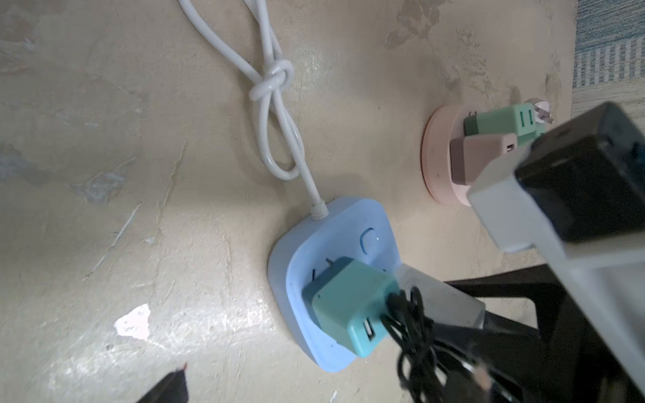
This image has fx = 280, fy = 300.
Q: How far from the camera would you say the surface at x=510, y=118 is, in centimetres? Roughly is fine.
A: Somewhere near 26 cm.
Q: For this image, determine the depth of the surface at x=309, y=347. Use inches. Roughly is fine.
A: The depth is 7 in.
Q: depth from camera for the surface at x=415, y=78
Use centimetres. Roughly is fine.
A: 26 cm or so.
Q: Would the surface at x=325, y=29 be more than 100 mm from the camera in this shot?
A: Yes.
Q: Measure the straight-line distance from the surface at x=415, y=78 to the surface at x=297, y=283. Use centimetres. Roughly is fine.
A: Best guess: 20 cm.
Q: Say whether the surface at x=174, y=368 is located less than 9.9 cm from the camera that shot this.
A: No.
